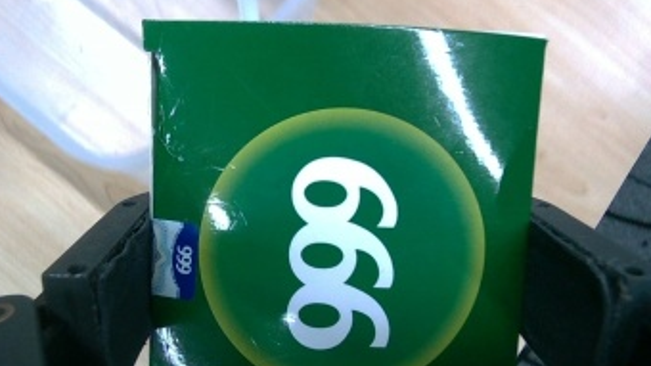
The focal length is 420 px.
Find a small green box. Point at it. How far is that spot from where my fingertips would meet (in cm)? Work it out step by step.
Where the fingertips would meet: pixel (323, 210), depth ≈ 11.2 cm
Small green box: pixel (345, 133), depth ≈ 7.6 cm
Forward = object depth − fingertip depth = 7.6 − 11.2 = -3.6 cm
Right of the fingertips ≈ 0.1 cm
Down from the fingertips ≈ -1.6 cm
Straight-line distance = √(forward² + right² + down²) = √((-3.6)² + 0.1² + (-1.6)²) = 3.9 cm
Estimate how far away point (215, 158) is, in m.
0.078
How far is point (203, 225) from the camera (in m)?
0.079
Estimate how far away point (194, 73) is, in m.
0.076
